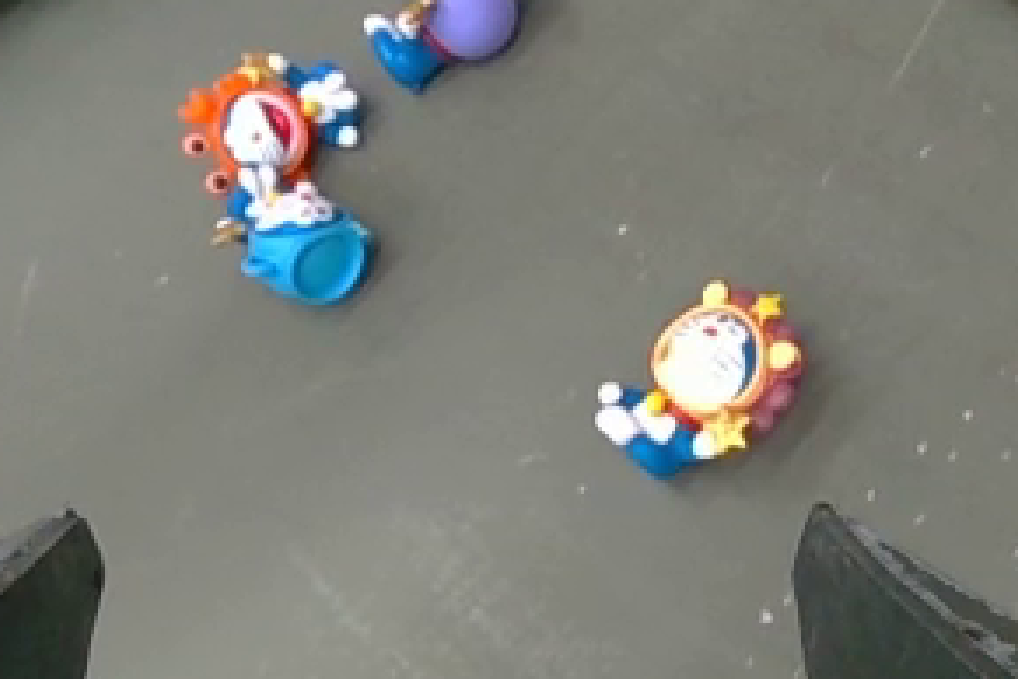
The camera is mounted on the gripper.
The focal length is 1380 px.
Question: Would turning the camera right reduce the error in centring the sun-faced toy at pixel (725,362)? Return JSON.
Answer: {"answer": "yes"}

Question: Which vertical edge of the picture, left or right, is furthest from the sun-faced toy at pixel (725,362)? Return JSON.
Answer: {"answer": "left"}

